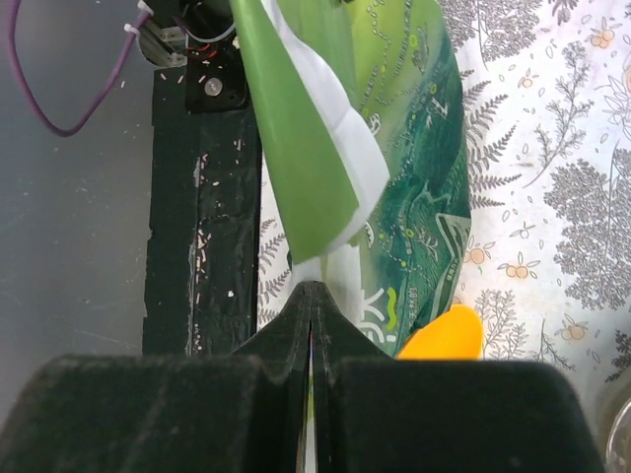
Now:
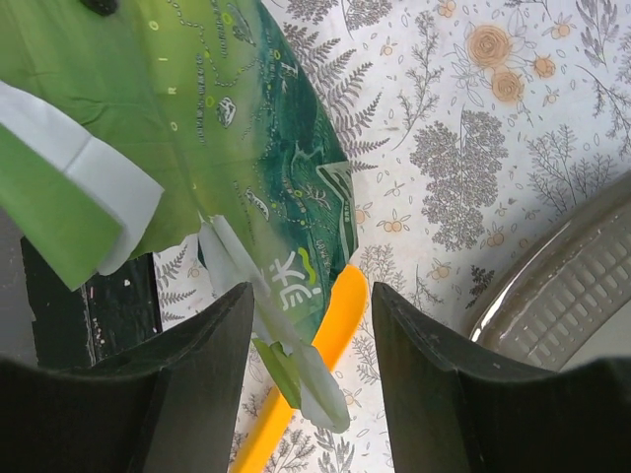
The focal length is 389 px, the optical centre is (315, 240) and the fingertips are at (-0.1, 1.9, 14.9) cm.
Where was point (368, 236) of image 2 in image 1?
[486, 278]
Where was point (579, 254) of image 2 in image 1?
out of view
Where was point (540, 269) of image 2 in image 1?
out of view
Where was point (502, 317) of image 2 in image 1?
out of view
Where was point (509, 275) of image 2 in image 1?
out of view
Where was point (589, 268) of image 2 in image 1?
out of view
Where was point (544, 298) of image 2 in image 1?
out of view
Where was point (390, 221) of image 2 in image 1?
[515, 265]
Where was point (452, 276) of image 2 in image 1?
[588, 339]
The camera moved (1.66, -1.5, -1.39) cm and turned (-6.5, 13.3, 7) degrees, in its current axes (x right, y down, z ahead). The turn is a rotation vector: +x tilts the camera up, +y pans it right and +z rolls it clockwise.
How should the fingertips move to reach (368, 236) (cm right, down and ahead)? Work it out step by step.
In image 1: (486, 278)
Lens distortion: small, but the shift is too small to rely on once the turn is undone
Depth ≈ 36.2 cm
Right of the camera = (x - centre x) · depth / focal length = (368 - 315) · 36.2 / 389 = 4.9 cm
Down from the camera = (y - centre y) · depth / focal length = (236 - 240) · 36.2 / 389 = -0.4 cm
Offset = (right, down, depth) - fingertips = (4.9, -0.4, 36.2) - (-0.1, 1.9, 14.9) = (5.0, -2.3, 21.3) cm
Between the fingers? no
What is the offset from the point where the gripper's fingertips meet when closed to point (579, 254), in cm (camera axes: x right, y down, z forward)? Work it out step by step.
In image 1: out of view, so can't triangulate
Depth ≈ 28.2 cm
Right of the camera ≈ 19.4 cm
Down from the camera ≈ 1.0 cm
Offset = (right, down, depth) - fingertips = (19.4, 1.0, 28.2) - (-0.1, 1.9, 14.9) = (19.5, -0.9, 13.3) cm
Between the fingers? no
